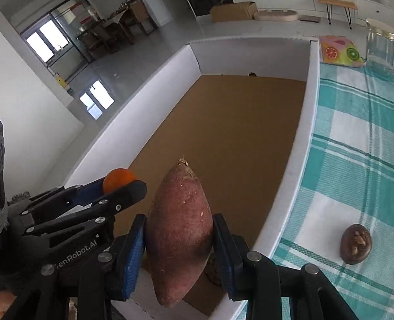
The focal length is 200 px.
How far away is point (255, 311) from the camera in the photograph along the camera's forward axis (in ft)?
0.156

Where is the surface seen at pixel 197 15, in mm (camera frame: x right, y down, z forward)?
(71, -2420, 2659)

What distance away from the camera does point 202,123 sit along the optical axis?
0.366 meters

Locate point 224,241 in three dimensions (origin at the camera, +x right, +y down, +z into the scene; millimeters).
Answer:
(14, 39, 90)

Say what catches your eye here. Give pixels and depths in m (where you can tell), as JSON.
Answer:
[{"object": "reddish-brown sweet potato", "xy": [179, 231], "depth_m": 0.097}, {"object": "small dark brown fruit", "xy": [355, 248]}]

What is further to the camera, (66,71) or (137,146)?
(66,71)

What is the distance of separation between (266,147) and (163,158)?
175mm

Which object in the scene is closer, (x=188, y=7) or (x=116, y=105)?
(x=116, y=105)

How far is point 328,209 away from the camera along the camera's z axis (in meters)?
0.210

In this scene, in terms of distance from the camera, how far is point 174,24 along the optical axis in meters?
3.110

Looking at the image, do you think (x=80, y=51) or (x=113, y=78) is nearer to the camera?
(x=113, y=78)

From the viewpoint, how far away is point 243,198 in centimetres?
25.4

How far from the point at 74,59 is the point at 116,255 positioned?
17.356 feet

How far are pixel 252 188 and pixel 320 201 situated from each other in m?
0.096

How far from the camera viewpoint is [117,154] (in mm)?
332

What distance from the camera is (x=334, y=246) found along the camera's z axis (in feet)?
0.593

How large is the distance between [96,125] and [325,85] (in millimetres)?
1848

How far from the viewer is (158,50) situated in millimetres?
2427
